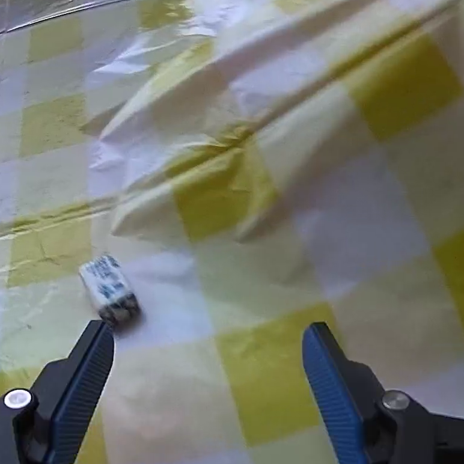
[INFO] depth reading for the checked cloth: 16 cm.
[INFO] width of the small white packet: 2 cm.
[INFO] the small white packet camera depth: 17 cm.
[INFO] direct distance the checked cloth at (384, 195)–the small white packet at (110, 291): 14 cm.
